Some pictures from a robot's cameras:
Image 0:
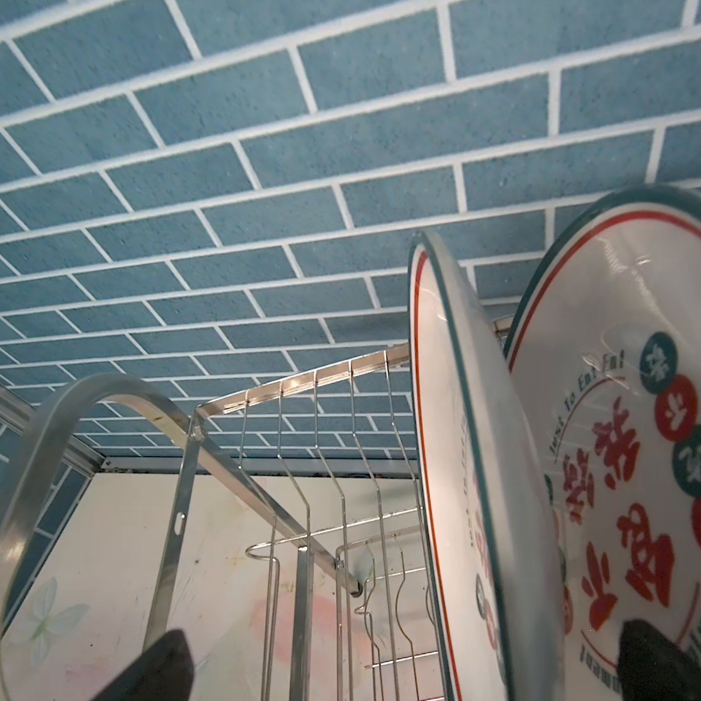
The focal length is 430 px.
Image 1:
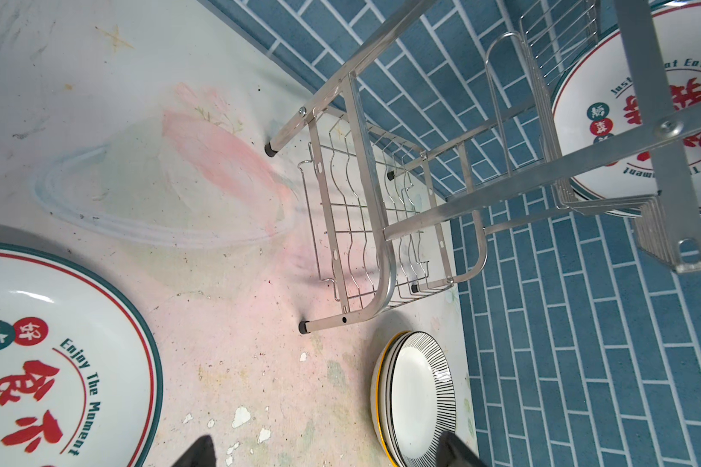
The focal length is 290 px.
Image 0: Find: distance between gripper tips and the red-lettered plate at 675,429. 9.9 cm.
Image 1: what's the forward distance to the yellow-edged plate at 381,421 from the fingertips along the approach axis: 20.1 cm.
